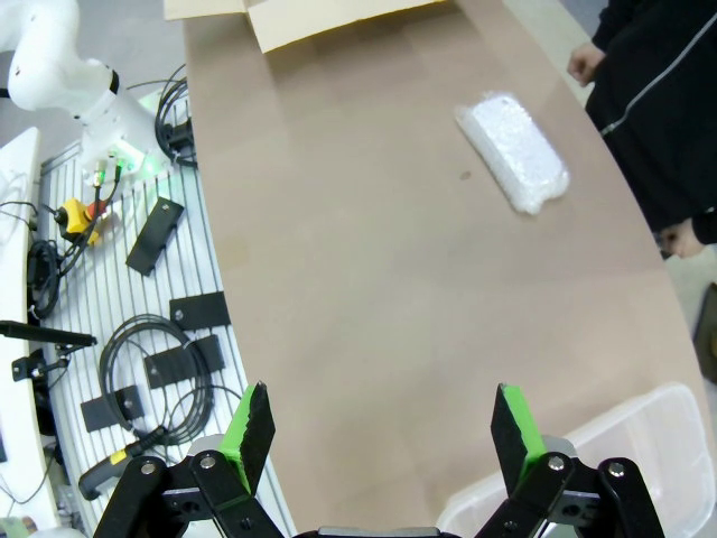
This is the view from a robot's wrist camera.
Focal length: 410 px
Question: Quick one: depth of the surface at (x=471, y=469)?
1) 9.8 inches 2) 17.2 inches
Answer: 2)

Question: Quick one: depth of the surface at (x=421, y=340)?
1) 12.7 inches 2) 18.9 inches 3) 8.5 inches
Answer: 2)

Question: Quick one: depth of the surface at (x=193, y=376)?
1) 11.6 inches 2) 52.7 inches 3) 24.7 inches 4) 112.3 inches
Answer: 3)

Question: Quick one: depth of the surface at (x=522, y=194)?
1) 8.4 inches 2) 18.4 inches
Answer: 2)

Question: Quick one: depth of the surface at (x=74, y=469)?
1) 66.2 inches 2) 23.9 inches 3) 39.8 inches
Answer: 2)

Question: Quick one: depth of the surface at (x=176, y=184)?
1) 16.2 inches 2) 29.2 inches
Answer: 2)

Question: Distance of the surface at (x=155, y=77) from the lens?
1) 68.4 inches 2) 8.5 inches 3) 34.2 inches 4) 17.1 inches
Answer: 1)

